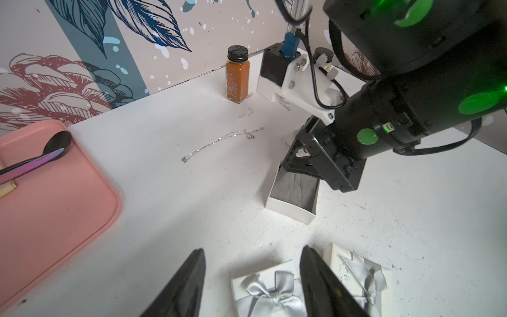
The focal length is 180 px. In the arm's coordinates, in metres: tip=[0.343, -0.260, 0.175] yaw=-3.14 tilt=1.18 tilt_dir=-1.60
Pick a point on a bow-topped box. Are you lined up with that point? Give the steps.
Bow-topped box: at (267, 290)
Going straight down, the gripper lands at: (242, 286)
Error right in the picture ≈ 0.027 m
Error up in the picture ≈ -0.003 m
Picture right, in the arm's axes = (cos(yaw), sin(yaw)) = (cos(-3.14), sin(-3.14)) = (-1.000, -0.002)
Picture up, in the arm's axes = (-sin(yaw), cos(yaw)) = (0.002, -1.000)
Move = error right · picture right + error up · picture up = 0.027 · (-1.000, -0.002) + (-0.003) · (0.002, -1.000) = (-0.027, 0.003) m
Goal = tip + move = (0.343, -0.260) + (-0.027, 0.003) = (0.316, -0.257) m
Length of the move = √((-0.027)² + 0.003²) = 0.027 m
Lined up (within 0.02 m)? 0.027 ≥ 0.02, so no
